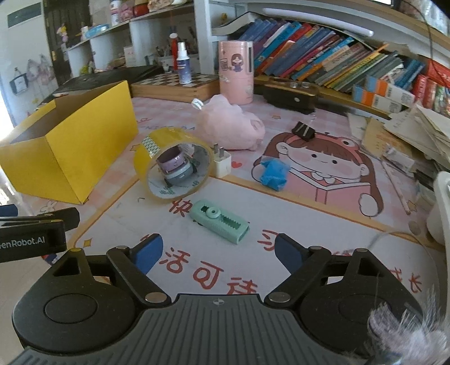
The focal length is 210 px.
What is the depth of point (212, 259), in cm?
19.9
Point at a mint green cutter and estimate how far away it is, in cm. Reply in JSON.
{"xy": [219, 222], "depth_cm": 21.3}
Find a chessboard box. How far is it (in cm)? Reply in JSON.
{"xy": [177, 86], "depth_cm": 50.0}
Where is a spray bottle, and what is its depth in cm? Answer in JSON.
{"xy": [183, 66], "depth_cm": 47.1}
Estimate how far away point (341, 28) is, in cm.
35.9
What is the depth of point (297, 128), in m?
0.366
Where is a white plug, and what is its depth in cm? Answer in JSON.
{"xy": [222, 164], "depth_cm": 27.7}
